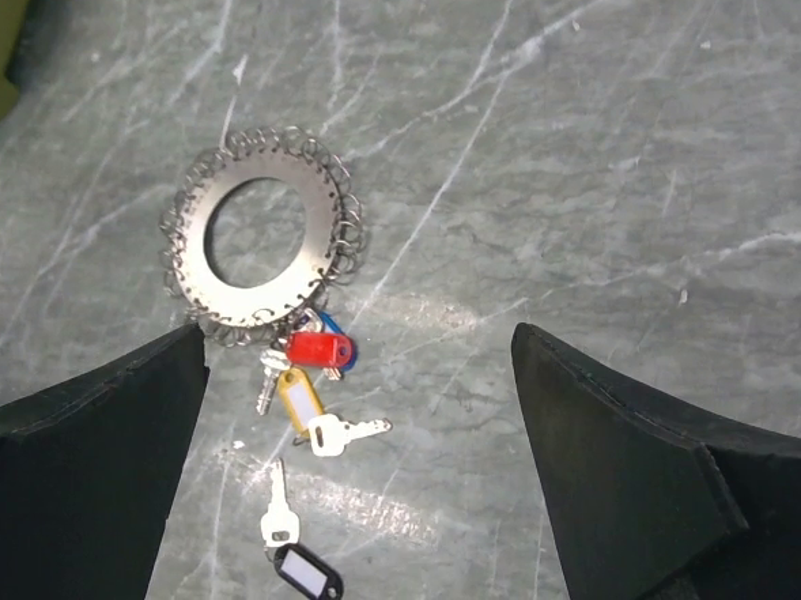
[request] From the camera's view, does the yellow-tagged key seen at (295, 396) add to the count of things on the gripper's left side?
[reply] yes
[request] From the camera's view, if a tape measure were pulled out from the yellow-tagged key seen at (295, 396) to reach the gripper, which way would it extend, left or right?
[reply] right
